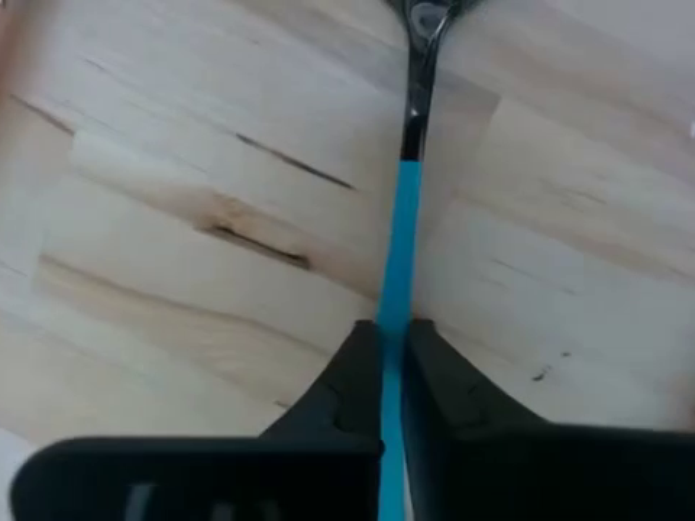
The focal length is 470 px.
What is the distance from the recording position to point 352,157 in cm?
10.1

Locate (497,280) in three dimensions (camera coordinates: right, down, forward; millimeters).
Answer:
(33, 4, 104)

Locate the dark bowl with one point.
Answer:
[429, 19]

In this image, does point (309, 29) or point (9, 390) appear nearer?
point (309, 29)

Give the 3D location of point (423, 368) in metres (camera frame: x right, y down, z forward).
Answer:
(0.013, 0.018, 0.079)

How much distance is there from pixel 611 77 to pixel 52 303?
0.456ft

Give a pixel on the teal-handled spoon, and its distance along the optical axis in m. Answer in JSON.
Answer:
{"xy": [404, 190], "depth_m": 0.098}

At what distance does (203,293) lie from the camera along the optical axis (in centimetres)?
11.2

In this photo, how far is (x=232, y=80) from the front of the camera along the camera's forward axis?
10.0 centimetres

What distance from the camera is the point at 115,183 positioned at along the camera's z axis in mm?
108

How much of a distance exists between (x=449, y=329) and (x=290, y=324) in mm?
37

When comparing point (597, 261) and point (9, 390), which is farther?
point (9, 390)

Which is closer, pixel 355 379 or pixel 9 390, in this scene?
pixel 355 379

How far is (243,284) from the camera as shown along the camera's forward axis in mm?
111

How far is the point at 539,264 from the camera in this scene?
0.335 ft

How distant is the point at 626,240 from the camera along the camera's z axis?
9.9 cm

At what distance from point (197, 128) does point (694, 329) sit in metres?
0.117

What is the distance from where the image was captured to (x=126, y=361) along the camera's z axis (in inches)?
4.69
